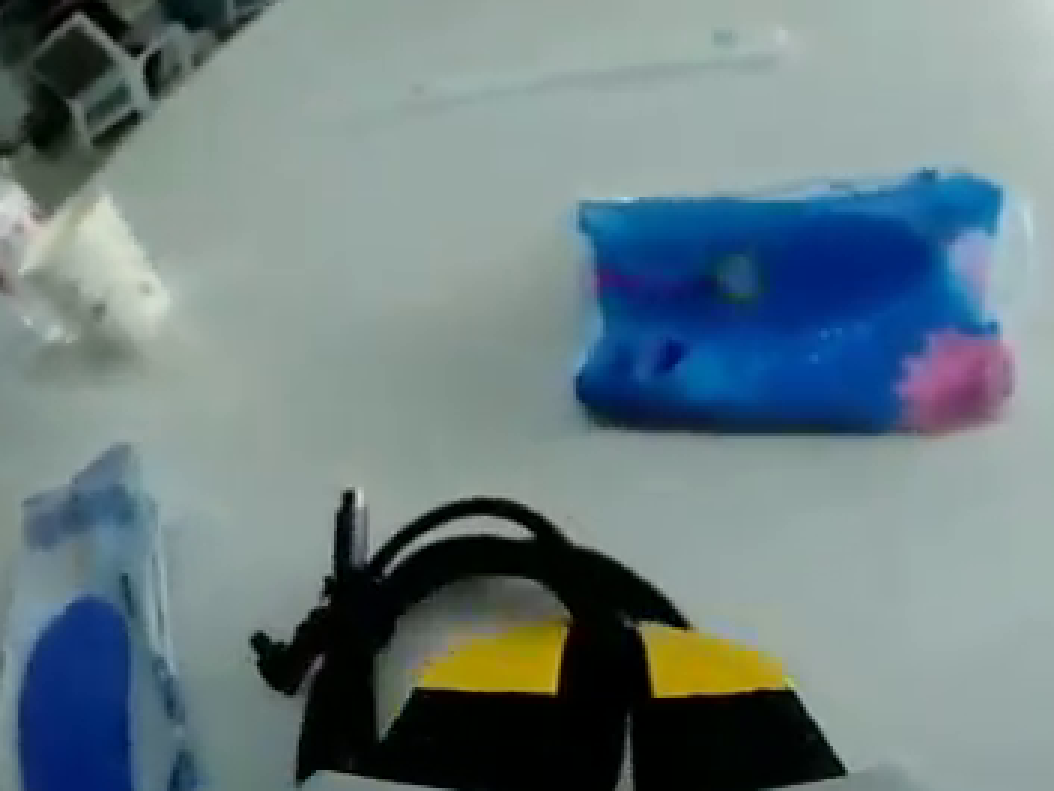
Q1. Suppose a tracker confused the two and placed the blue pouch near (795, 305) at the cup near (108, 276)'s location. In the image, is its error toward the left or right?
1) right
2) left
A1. 2

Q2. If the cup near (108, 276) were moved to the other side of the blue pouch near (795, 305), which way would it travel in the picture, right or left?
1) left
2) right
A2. 2

